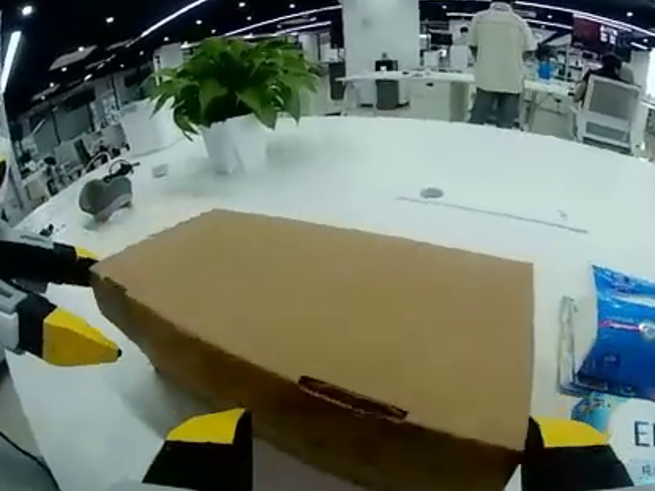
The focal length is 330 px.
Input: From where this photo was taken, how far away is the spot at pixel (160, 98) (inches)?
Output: 25.0
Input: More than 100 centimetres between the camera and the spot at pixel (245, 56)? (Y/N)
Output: N
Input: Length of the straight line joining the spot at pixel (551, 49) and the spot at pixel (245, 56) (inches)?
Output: 230.1
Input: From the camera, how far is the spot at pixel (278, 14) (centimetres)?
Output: 552.7
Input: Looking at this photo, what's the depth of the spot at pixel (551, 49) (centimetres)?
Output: 391.3
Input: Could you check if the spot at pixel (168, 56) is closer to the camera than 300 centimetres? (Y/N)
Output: N
